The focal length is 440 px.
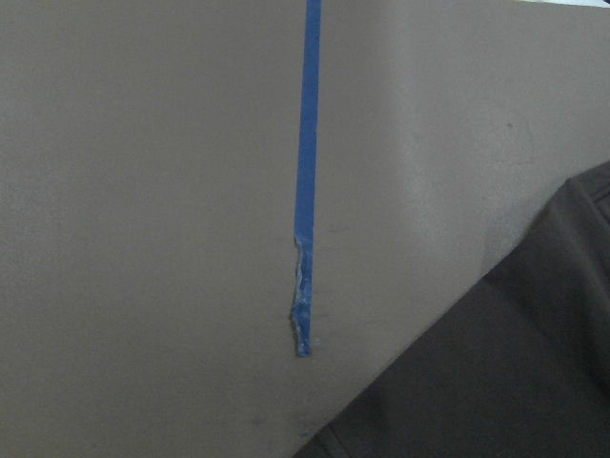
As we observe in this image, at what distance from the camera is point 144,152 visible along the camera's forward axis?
24.5 cm

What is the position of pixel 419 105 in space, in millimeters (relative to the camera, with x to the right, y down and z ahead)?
(70, -77, 271)

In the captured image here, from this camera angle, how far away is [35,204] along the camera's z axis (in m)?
0.228

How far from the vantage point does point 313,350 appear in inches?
7.93

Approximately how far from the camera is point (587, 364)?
205 millimetres

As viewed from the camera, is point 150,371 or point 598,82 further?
point 598,82

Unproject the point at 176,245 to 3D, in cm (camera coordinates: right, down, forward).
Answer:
(-6.4, 0.7, 22.1)

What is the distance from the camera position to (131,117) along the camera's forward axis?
25.6 centimetres

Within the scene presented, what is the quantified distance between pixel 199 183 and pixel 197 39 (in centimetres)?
11.0

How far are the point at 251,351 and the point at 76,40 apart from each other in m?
0.228

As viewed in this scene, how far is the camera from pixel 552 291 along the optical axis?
22.0 centimetres

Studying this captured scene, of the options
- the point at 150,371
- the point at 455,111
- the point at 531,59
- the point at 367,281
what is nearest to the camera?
the point at 150,371

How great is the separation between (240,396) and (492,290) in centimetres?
13.0

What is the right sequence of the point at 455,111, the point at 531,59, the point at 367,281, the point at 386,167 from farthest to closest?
the point at 531,59 > the point at 455,111 > the point at 386,167 > the point at 367,281

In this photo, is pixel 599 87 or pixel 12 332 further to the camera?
pixel 599 87

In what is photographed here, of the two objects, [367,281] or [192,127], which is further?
[192,127]

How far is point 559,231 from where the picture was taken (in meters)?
0.233

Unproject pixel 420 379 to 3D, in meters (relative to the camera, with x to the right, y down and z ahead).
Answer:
(0.052, 0.066, 0.198)

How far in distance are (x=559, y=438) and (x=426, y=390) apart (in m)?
0.059

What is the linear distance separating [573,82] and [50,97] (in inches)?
12.78

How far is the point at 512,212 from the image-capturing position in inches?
9.45

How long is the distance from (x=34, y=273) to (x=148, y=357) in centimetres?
7.1

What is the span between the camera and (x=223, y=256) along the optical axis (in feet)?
0.722
